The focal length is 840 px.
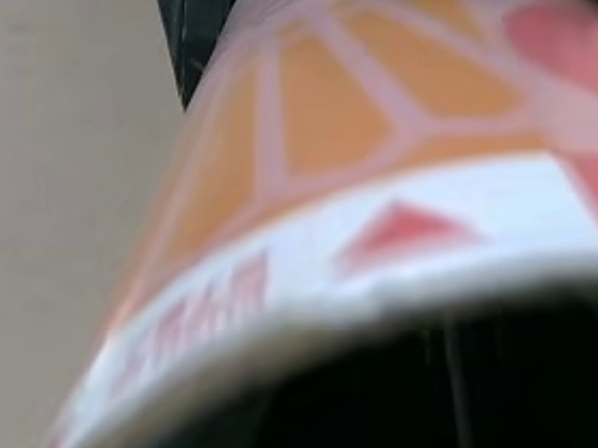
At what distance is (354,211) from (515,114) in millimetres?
14

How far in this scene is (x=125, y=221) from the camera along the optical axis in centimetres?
17.9

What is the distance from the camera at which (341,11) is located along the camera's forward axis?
0.08 meters

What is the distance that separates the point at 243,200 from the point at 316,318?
0.61 inches

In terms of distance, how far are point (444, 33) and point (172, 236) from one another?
0.091ft

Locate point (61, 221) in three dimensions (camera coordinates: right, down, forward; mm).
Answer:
(-49, -1, 178)

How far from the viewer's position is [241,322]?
4.0 cm

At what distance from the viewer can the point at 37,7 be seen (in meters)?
0.20

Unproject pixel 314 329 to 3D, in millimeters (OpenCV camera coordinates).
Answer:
(1, 5, 38)

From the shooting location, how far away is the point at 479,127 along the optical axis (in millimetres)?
49

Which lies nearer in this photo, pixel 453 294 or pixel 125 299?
pixel 453 294

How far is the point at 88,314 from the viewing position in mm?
172

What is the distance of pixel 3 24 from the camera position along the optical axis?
0.637 ft

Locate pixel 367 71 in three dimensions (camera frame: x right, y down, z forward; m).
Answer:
(0.005, -0.011, 0.062)

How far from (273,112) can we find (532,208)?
27 mm

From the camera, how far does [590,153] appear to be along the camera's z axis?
0.04m

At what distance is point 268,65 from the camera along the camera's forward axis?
0.07 meters
